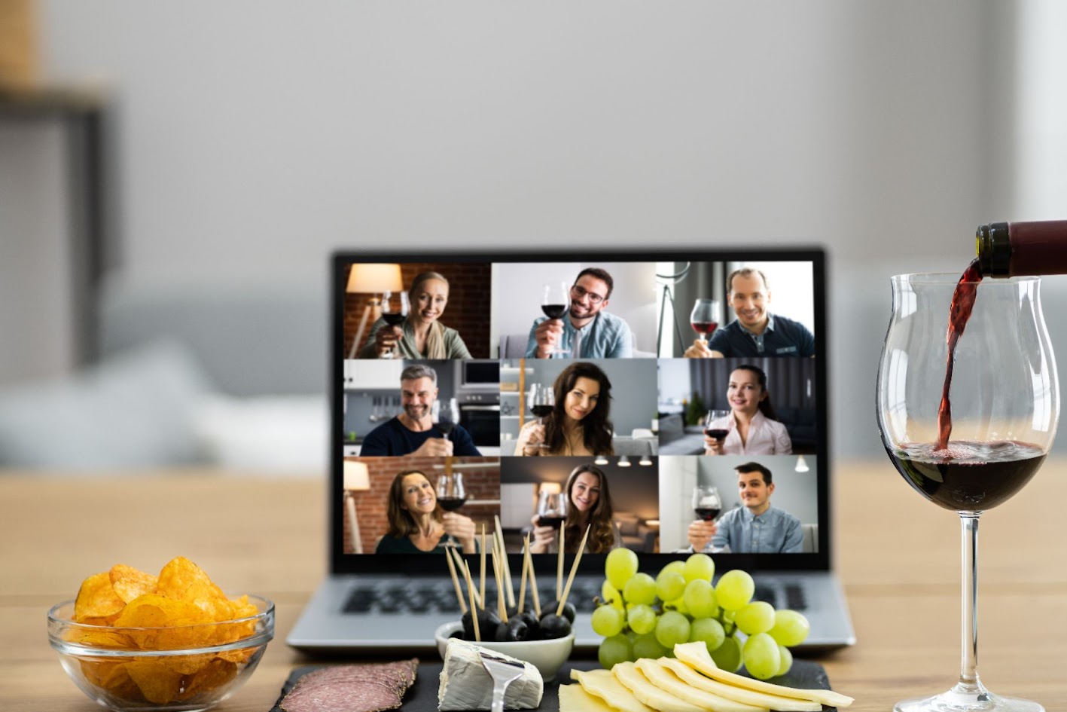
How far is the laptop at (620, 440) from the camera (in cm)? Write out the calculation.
Endpoints: (288, 639), (856, 639)
Real span ≈ 33.2 cm
Span in pixels = 856 − 288 = 568 px
Focal length ≈ 2470 px
Depth = focal length × real span / span in pixels = 2470 × 33.2 / 568 = 144.4 cm
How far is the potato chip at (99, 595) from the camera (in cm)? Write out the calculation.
Endpoints: (100, 572), (100, 625)
Real span ≈ 2.7 cm
Span in pixels = 625 − 572 = 53 px
Depth = focal length × real span / span in pixels = 2470 × 2.7 / 53 = 125.8 cm
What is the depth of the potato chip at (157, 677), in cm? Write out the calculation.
Endpoints: (128, 675), (182, 675)
Real span ≈ 2.7 cm
Span in pixels = 182 − 128 = 54 px
Depth = focal length × real span / span in pixels = 2470 × 2.7 / 54 = 123.5 cm
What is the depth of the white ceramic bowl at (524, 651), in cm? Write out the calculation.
Endpoints: (436, 645), (570, 652)
Real span ≈ 7.0 cm
Span in pixels = √((570 − 436)² + (652 − 645)²) = 134 px
Depth = focal length × real span / span in pixels = 2470 × 7.0 / 134 = 129.0 cm
